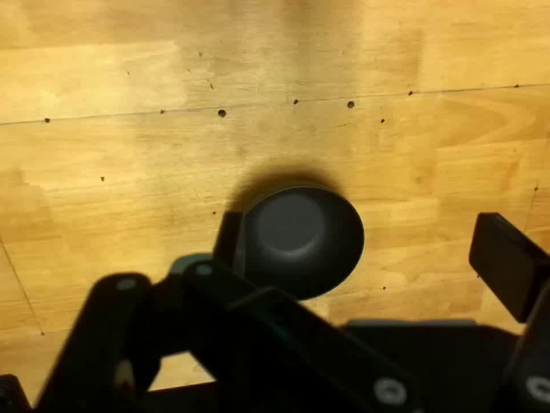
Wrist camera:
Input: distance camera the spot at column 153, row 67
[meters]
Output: The camera is 0.480 meters from the spot at column 153, row 67.
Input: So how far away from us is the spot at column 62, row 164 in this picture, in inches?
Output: Somewhere near 20.2 inches.
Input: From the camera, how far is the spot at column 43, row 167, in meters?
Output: About 0.512 meters.
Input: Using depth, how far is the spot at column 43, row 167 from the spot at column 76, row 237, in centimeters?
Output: 9.8 centimeters or so.
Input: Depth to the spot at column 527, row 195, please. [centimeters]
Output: Close to 60.1 centimeters.
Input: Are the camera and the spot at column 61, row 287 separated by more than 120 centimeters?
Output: no
